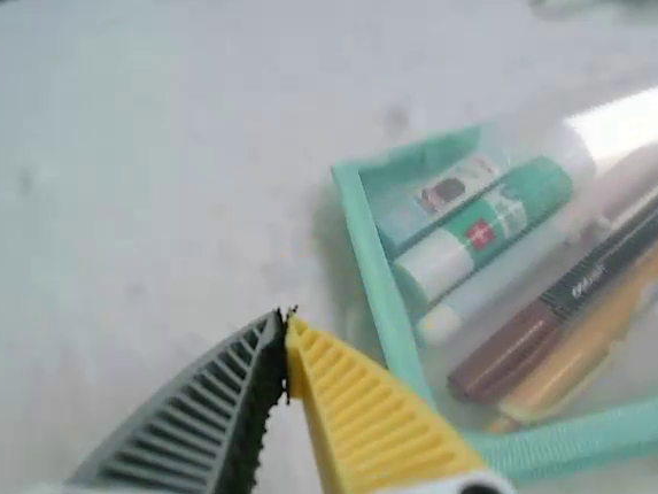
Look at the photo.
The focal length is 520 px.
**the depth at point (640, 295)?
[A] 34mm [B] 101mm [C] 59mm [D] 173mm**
D

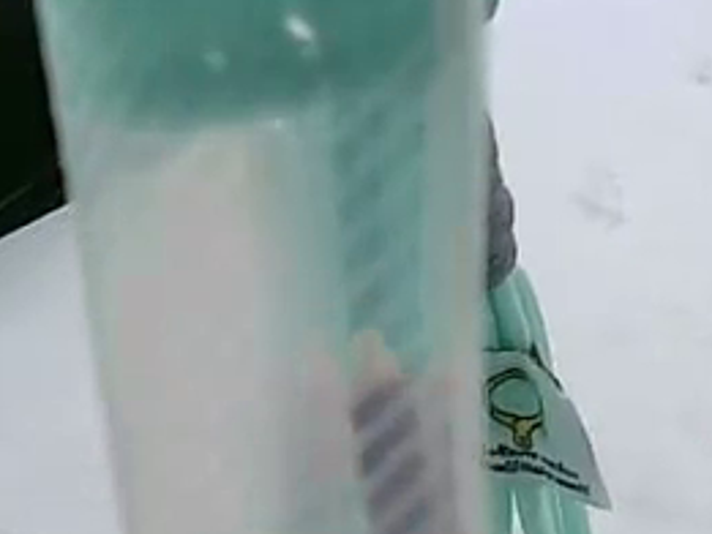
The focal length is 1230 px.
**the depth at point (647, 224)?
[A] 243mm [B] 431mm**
B

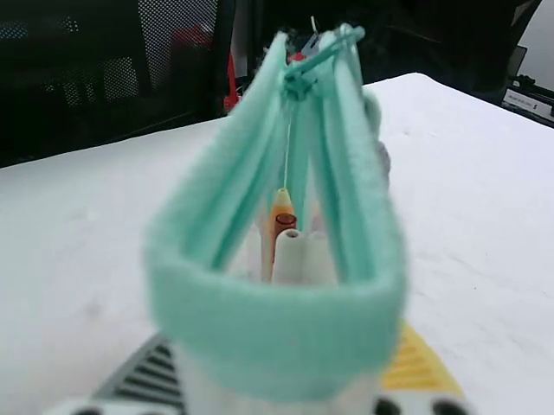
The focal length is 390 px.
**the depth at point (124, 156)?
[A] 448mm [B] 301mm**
A

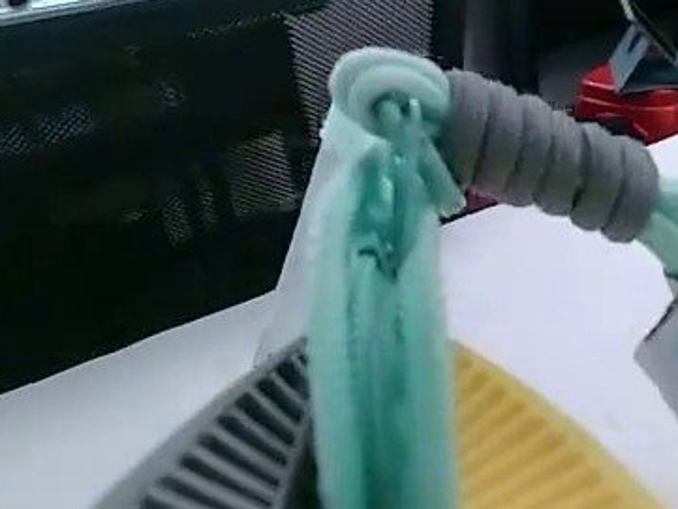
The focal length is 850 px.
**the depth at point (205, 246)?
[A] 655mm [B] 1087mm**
A

